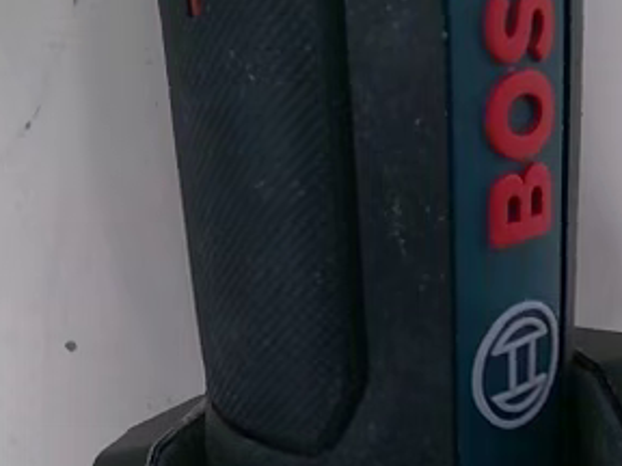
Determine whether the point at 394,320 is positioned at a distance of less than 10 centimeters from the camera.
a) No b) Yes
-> b)
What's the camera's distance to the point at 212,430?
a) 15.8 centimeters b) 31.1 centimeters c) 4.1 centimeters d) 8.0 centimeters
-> d)
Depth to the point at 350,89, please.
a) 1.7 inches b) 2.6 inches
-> b)
